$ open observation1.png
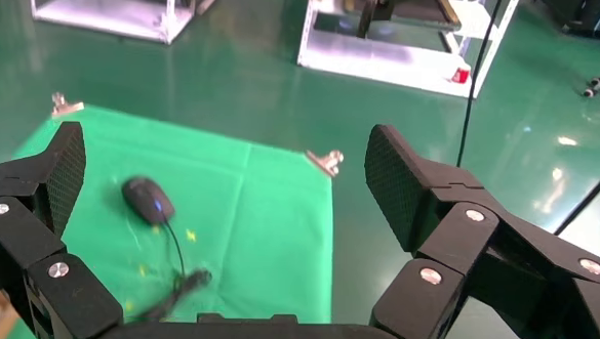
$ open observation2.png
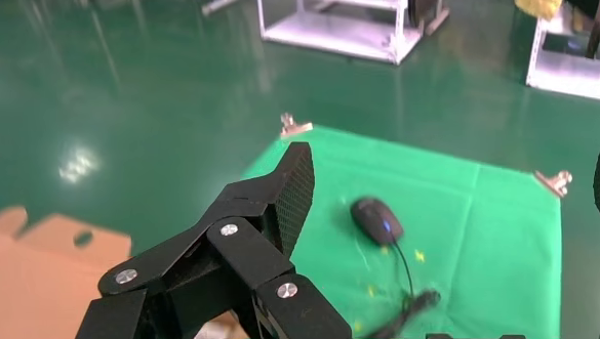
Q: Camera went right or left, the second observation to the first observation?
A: right
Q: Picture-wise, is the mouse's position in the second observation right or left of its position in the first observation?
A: right
